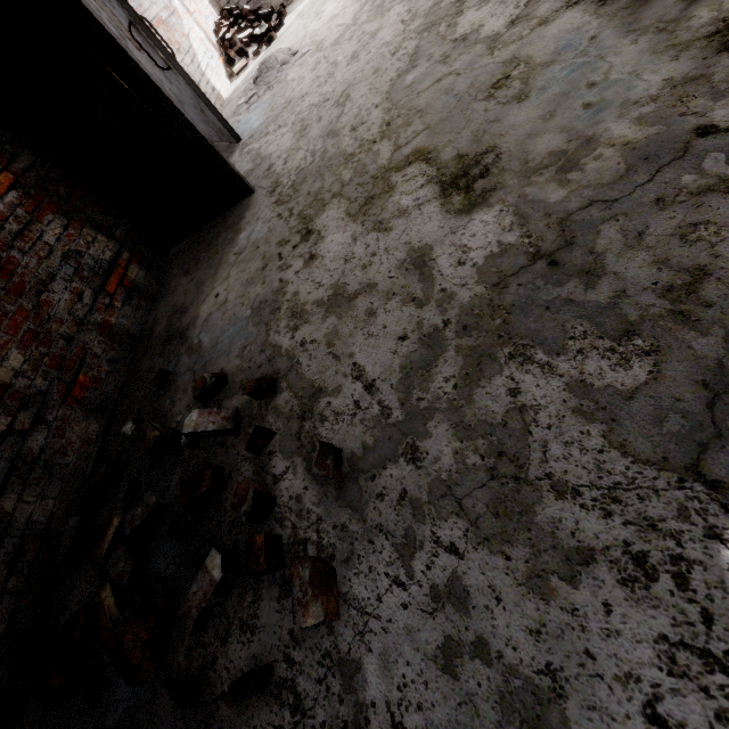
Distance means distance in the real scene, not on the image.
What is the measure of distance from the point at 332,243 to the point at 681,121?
1.67 meters

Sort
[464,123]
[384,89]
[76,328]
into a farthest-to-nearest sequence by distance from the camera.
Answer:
1. [384,89]
2. [76,328]
3. [464,123]

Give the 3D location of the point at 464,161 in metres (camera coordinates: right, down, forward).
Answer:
(0.54, -1.10, 1.97)

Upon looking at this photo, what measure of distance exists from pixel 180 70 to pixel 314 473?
441cm

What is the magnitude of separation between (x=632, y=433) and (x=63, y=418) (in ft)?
10.3

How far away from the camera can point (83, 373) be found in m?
2.67

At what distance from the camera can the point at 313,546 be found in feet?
4.49

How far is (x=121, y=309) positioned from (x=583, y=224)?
3.37 meters

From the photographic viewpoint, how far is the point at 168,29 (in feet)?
16.6

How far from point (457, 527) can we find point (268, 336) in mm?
1492

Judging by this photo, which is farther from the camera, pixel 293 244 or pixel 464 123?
pixel 293 244

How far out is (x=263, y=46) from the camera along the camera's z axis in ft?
20.0

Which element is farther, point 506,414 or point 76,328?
point 76,328

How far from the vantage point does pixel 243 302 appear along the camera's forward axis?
250 cm

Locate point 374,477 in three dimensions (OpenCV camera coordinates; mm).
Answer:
(36, 426, 1369)

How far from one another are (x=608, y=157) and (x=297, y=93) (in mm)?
3733

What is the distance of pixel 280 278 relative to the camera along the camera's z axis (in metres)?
2.39

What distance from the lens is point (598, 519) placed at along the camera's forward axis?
970 millimetres

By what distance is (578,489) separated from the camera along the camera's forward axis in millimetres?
1024

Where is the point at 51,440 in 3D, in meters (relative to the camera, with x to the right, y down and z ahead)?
(-2.04, 0.49, 2.38)

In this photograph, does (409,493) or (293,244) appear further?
(293,244)

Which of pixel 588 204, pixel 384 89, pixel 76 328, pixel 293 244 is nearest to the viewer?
pixel 588 204

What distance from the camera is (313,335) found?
6.37ft
